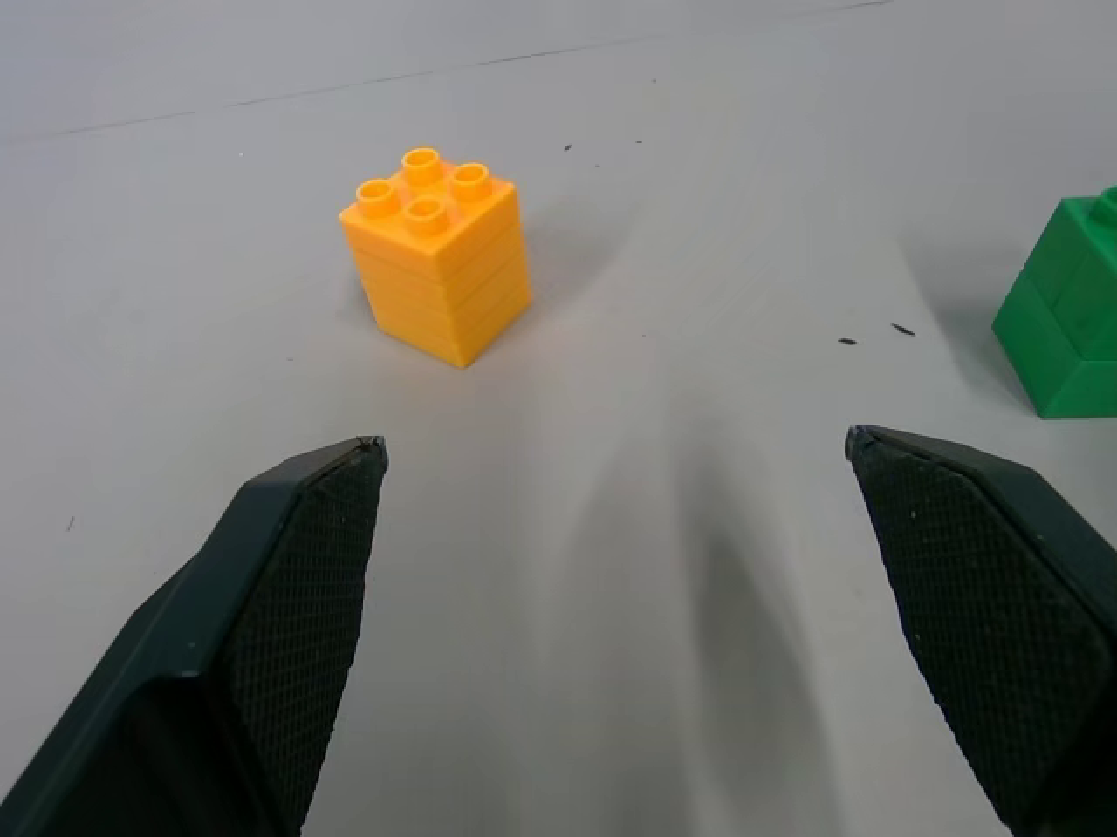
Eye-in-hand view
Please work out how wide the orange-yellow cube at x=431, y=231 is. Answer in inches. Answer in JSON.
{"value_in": 1.6}
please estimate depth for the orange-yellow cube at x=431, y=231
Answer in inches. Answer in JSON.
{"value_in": 5.9}
